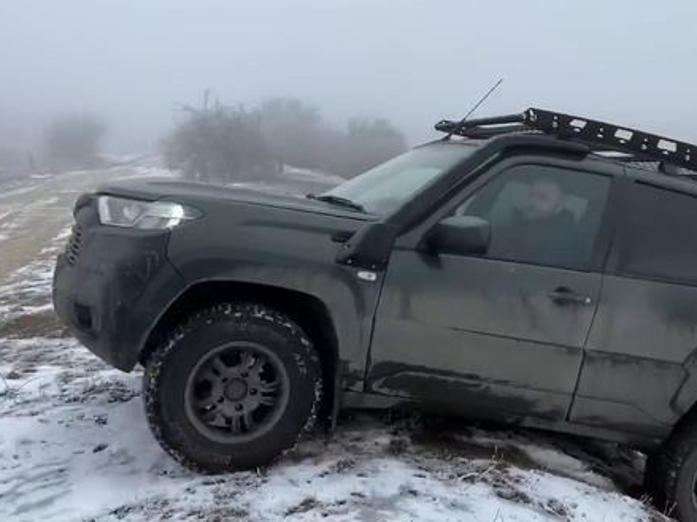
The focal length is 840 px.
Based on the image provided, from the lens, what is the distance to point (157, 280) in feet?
13.7

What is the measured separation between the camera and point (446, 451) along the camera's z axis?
480 cm

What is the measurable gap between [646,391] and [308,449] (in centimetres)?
193

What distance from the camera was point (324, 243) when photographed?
4.30 m

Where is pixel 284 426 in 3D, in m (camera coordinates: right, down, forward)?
(-0.32, 0.85, 4.32)

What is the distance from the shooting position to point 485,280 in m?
4.40

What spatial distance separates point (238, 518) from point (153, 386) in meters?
0.80

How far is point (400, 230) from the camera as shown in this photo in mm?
4351

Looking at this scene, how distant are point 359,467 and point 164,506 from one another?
105cm

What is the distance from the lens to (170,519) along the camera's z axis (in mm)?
3858

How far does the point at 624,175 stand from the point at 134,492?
125 inches

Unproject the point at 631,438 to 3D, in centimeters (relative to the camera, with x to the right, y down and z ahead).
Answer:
(166, 104, 484)

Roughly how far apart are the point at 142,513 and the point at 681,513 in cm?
310

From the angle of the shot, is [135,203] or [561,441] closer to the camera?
[135,203]

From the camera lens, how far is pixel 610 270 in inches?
181

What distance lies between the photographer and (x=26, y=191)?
32.3 metres

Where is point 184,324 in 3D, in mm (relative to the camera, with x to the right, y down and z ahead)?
(-818, 318, 4236)

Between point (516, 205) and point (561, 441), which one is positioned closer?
point (516, 205)

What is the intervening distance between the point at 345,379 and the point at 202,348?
0.76 m

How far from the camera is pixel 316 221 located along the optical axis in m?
4.36

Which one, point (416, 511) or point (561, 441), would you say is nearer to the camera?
point (416, 511)
